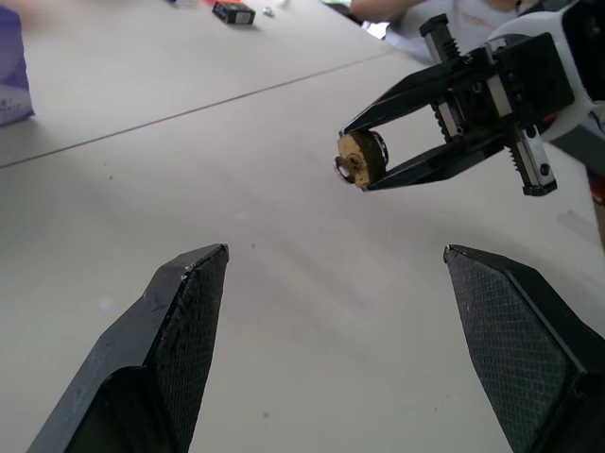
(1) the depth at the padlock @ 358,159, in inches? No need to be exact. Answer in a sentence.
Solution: The distance between the lens and the padlock @ 358,159 is 7 inches.
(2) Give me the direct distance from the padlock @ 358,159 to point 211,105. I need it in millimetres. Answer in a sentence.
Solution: The distance of the padlock @ 358,159 from point 211,105 is about 200 millimetres.
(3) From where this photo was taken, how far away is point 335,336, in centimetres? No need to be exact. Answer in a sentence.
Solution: From where the picture was taken, point 335,336 is about 20 centimetres away.
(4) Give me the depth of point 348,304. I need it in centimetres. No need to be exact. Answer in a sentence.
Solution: From the lens, point 348,304 is about 22 centimetres away.
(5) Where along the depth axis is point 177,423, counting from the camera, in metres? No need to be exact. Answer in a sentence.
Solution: Point 177,423 appears at a camera distance of 0.07 metres.
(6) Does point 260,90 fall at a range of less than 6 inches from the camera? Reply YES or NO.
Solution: NO
